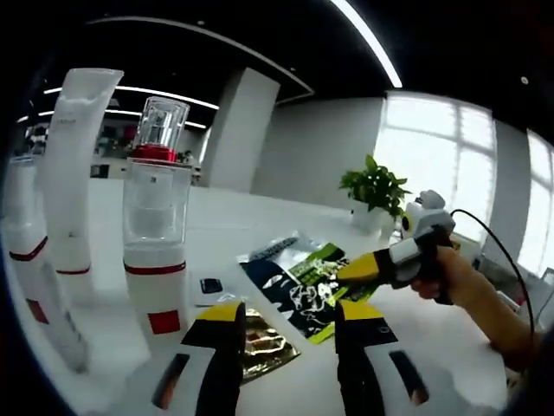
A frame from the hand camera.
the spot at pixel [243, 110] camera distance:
2352 millimetres
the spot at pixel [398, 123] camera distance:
1929 millimetres
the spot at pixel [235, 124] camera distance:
2371 millimetres
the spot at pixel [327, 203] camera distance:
2693 millimetres
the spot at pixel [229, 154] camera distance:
2488 millimetres
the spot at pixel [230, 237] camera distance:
334 millimetres
